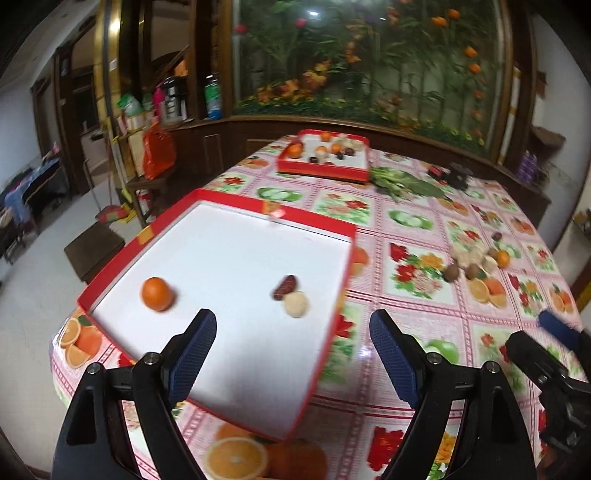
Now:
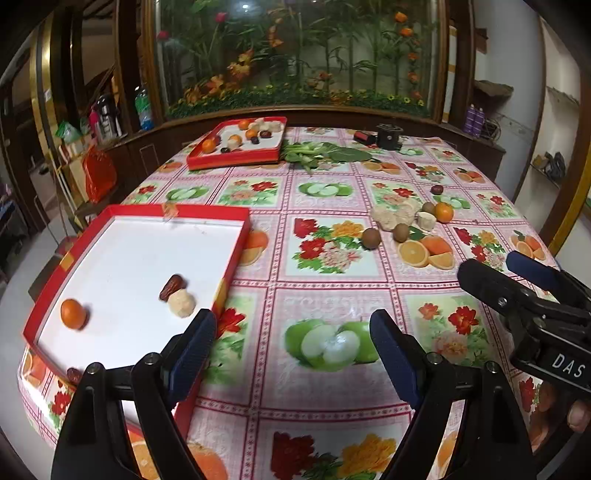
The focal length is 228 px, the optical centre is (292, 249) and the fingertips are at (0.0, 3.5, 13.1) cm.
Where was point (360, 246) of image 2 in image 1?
[441, 277]
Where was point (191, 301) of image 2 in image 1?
[306, 304]
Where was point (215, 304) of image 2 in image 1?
[334, 310]
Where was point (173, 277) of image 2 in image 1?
[288, 277]
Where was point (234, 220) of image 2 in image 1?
[341, 235]
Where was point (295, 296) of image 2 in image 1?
[394, 312]
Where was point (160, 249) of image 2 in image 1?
[262, 246]
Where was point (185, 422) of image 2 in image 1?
[300, 418]
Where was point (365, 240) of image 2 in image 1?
[447, 274]
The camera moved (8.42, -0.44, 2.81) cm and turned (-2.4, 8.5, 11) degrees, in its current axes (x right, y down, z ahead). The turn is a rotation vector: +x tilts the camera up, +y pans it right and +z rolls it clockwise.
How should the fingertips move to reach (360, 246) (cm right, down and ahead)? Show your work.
Same point in image 1: (441, 277)
Lens distortion: too large to triangulate
Depth: about 26.0 cm
Right of the camera: about 7.9 cm
Down from the camera: about -0.4 cm
From the fingertips = (right, down, depth) - fingertips = (7.9, -0.4, 26.0) - (0.0, 3.5, 13.1) = (7.9, -3.9, 12.9) cm
Would closing now pinch that exact spot? no
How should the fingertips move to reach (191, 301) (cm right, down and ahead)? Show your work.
Same point in image 1: (306, 304)
Lens distortion: too large to triangulate
Depth: about 19.2 cm
Right of the camera: about -9.3 cm
Down from the camera: about 4.7 cm
From the fingertips = (right, down, depth) - fingertips = (-9.3, 4.7, 19.2) - (0.0, 3.5, 13.1) = (-9.3, 1.2, 6.1) cm
Would closing now pinch that exact spot? no
